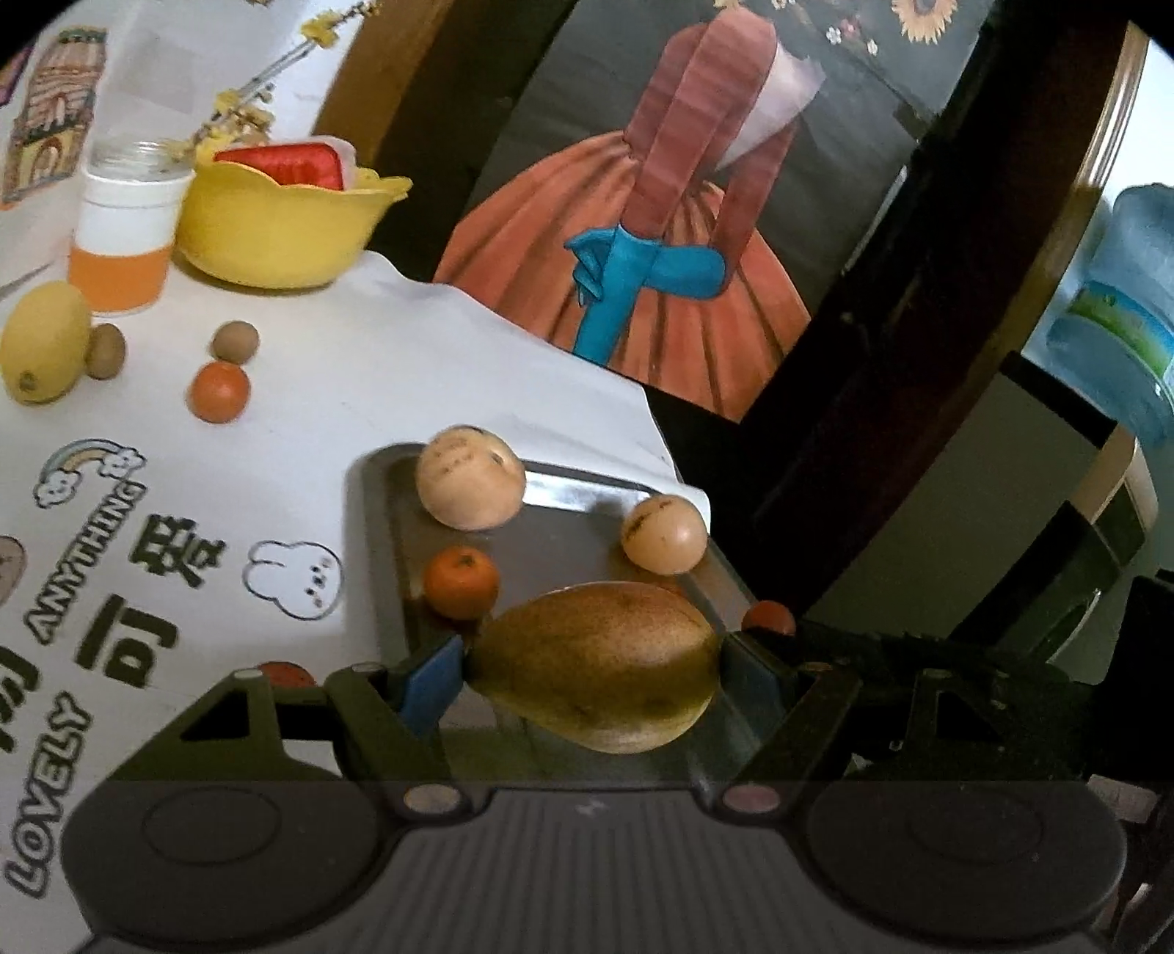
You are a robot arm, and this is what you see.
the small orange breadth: 30 mm
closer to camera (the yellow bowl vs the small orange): the small orange
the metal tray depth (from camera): 305 mm
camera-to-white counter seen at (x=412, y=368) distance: 361 mm
